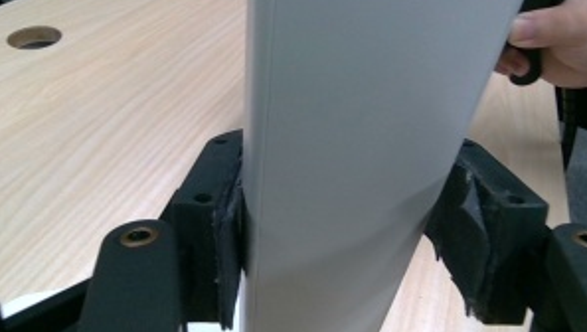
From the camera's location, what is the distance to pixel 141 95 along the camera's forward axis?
38.0cm

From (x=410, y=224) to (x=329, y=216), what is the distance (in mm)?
18

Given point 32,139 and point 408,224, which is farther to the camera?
point 32,139

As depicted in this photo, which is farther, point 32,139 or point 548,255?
point 32,139

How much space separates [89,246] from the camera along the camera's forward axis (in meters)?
0.268

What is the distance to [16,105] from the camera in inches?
13.97

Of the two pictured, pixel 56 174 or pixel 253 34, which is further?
pixel 56 174

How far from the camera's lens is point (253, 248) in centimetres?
8.7

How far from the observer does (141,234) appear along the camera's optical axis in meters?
0.072

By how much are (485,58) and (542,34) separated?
224mm

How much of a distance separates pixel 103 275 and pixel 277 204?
3.1cm

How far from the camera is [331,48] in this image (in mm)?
64

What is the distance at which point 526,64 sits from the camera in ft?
0.967

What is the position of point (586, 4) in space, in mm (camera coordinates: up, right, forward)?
(99, 180, 253)

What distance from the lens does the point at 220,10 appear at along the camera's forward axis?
515mm

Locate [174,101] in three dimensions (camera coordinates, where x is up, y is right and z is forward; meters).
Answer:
(0.057, -0.104, 0.379)

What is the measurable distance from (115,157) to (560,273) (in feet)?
1.024

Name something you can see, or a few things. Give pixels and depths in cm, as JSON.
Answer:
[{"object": "white post", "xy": [358, 105], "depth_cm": 7.0}]
